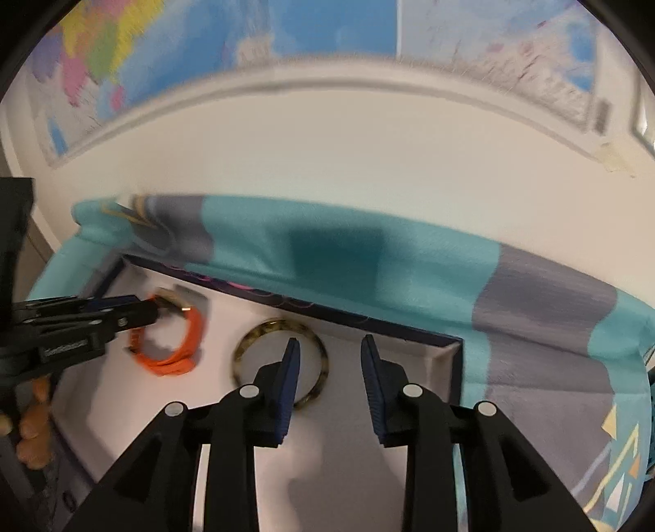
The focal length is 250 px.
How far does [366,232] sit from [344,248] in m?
0.021

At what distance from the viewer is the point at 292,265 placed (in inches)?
8.35

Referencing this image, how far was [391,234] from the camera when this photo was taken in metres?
0.172

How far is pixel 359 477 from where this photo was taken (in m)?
0.106

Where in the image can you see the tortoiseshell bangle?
[323, 356]

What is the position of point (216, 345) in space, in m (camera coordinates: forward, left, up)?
(0.157, 0.077, -0.043)

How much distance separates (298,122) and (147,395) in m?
0.217

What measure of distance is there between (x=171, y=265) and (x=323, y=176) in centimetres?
13.6

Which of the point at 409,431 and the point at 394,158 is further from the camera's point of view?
the point at 394,158

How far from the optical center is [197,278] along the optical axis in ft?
0.532

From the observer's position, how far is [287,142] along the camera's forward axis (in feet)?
0.516

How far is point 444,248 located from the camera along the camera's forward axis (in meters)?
0.163

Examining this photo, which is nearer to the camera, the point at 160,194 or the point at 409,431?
the point at 409,431

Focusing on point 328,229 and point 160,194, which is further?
point 160,194

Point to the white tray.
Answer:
(409,360)

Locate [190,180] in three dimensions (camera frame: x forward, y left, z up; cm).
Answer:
(20.6, 13.7, 10.2)

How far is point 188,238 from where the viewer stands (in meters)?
0.235

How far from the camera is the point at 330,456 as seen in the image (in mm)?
114

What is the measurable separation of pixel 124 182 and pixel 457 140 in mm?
374
